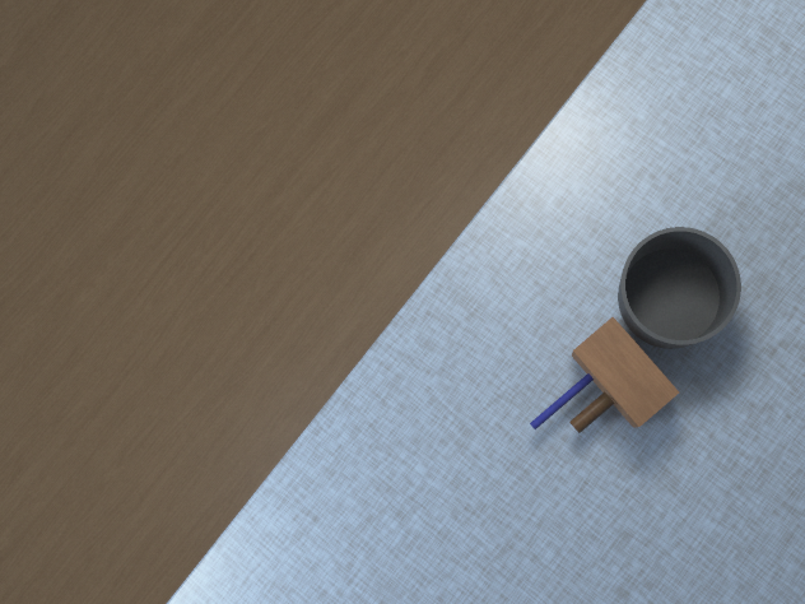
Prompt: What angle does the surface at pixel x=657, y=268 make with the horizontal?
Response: 0 degrees

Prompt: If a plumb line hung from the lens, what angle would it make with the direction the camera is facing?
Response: 11 degrees

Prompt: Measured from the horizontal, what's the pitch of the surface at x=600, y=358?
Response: 0 degrees

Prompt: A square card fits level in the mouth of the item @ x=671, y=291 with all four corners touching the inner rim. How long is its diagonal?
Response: 91 mm

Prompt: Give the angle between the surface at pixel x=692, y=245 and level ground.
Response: 88 degrees

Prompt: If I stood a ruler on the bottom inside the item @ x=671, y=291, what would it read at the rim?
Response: 67 mm

